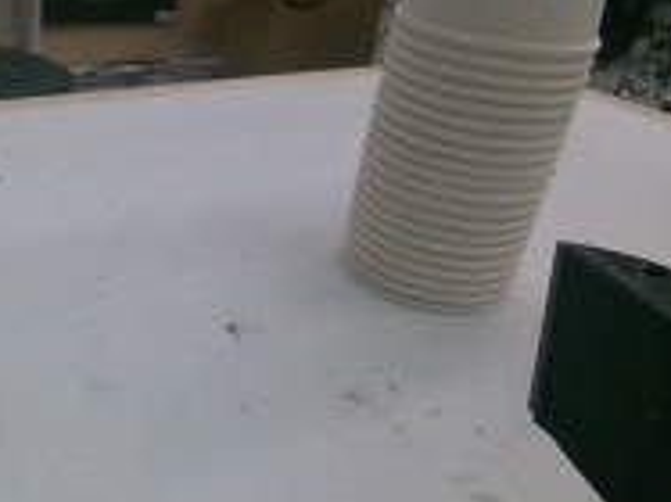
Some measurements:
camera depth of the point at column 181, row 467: 21.4 centimeters.
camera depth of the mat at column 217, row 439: 22.9 centimeters.
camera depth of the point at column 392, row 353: 29.1 centimeters.
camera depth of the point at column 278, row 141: 46.6 centimeters.
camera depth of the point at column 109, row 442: 21.5 centimeters.
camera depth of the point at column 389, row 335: 30.2 centimeters.
